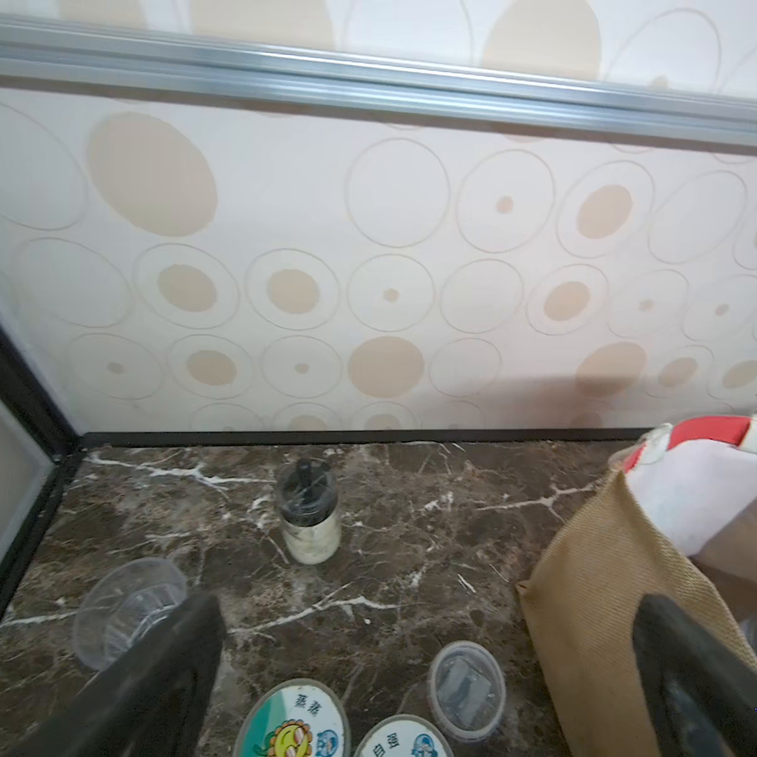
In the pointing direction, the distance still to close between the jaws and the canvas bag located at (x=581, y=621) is 18 cm.
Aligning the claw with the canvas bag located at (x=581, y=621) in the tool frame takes 13 cm right and 26 cm down.
